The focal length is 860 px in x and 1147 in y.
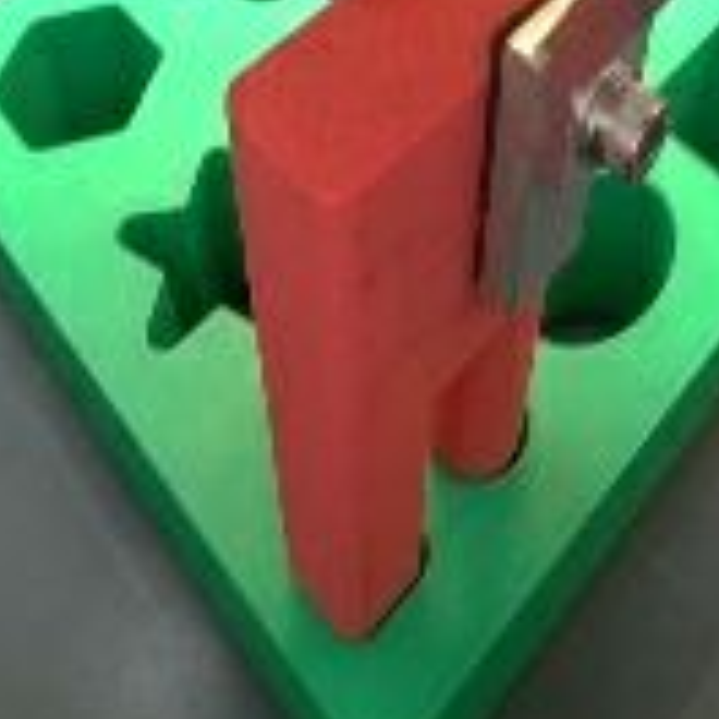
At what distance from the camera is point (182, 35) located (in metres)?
0.277

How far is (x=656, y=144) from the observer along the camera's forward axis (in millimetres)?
118

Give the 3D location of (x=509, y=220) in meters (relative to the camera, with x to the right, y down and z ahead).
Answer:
(0.023, -0.016, 0.128)

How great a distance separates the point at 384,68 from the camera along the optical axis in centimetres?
12.0

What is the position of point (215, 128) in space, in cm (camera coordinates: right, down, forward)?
(-4.3, -5.2, 25.8)

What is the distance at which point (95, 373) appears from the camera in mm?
221

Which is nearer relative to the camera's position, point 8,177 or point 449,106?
point 449,106

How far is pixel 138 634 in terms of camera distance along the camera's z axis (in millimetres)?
242

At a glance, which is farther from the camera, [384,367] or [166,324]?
[166,324]

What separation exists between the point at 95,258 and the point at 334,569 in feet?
0.355

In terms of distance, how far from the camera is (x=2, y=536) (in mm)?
258

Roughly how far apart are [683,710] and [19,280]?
0.206 meters

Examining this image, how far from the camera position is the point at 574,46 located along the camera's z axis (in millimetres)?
114

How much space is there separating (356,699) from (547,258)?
0.085 meters

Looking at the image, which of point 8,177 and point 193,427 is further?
point 8,177

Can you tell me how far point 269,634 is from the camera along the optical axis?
19.0cm

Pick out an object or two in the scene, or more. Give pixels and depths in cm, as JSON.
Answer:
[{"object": "red block", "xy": [378, 264], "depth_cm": 12.0}, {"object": "green board", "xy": [51, 182], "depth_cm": 25.0}]

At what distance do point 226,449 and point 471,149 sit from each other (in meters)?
0.107
